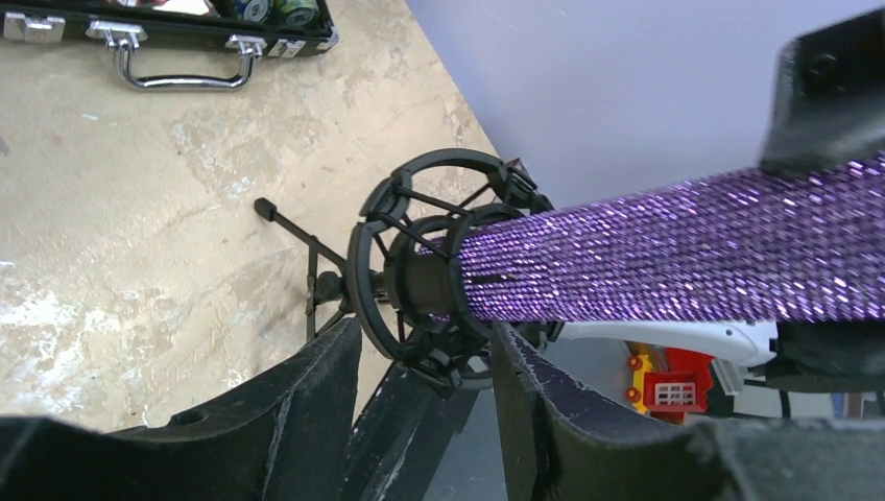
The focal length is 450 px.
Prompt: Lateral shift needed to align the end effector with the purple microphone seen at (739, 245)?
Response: Compared with the fingertips, the purple microphone seen at (739, 245) sits off to the side by 0.080 metres right.

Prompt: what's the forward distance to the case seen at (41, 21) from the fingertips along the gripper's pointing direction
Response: Measured along the approach axis, the fingertips are short of the case seen at (41, 21) by 0.212 metres.

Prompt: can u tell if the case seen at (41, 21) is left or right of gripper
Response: Aligning the TCP with the case seen at (41, 21) requires a shift to the left.

